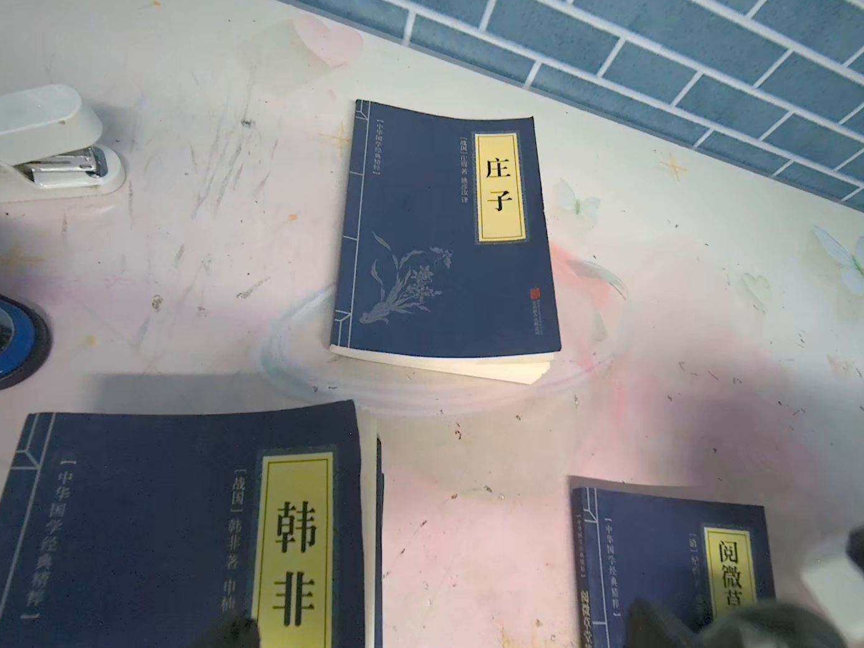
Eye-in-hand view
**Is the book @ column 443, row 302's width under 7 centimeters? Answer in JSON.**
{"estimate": false}

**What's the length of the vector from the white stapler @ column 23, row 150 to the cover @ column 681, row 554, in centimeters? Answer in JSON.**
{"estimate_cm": 40.0}

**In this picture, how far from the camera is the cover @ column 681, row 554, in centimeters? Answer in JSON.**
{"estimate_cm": 25.7}

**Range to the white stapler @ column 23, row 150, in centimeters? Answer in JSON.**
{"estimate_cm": 19.5}

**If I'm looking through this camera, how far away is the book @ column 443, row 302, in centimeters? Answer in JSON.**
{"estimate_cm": 25.1}

